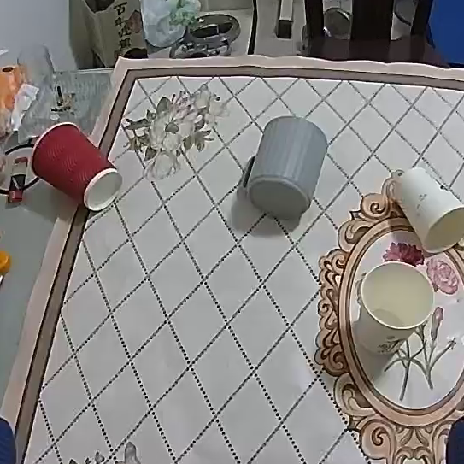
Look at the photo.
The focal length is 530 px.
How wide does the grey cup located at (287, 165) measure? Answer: 8.0 cm
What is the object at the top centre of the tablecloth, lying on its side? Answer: A grey mug
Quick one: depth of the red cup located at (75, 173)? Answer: 63.4 cm
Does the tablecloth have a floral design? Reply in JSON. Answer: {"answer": true}
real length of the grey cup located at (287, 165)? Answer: 12.8 cm
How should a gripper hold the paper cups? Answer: Gently, to avoid crushing them
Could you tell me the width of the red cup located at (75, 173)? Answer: 7.6 cm
